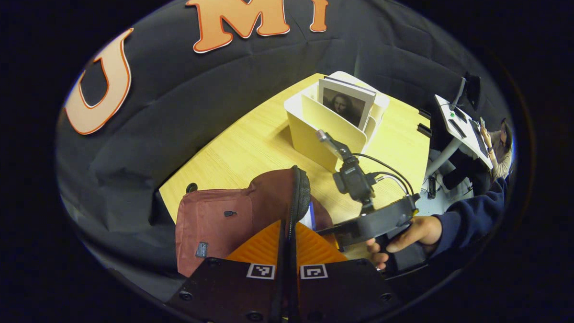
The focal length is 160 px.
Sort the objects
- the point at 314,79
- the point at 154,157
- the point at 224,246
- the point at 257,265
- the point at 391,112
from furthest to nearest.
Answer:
the point at 314,79
the point at 391,112
the point at 154,157
the point at 224,246
the point at 257,265

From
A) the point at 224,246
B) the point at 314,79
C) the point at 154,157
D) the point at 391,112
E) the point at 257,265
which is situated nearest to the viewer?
the point at 257,265

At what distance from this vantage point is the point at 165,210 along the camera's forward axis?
43.9 centimetres

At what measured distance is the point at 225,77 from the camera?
408mm

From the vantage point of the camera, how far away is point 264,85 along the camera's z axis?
0.59m

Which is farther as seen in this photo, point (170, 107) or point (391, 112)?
point (391, 112)

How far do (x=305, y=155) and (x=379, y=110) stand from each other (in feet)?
1.09

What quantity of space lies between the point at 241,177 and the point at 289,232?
400 mm

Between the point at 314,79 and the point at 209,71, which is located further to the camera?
the point at 314,79

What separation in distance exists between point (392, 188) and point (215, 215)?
533mm

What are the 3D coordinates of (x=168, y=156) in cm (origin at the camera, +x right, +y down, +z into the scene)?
(-43.1, -2.2, 43.4)

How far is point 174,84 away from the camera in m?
0.28

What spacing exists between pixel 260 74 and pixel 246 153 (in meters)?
0.36

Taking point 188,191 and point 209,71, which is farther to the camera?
point 188,191

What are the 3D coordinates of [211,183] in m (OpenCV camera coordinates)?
(-0.263, 0.088, 0.481)

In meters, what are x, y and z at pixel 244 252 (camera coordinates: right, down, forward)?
(-0.029, 0.071, 0.085)

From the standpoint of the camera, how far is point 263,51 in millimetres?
425

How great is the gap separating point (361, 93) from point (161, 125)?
0.57 metres

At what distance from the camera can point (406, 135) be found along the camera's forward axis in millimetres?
482

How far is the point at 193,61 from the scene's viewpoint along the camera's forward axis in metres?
0.27

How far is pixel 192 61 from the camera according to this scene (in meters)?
0.27

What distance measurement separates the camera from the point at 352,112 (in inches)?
15.11

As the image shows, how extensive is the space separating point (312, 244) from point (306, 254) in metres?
0.01
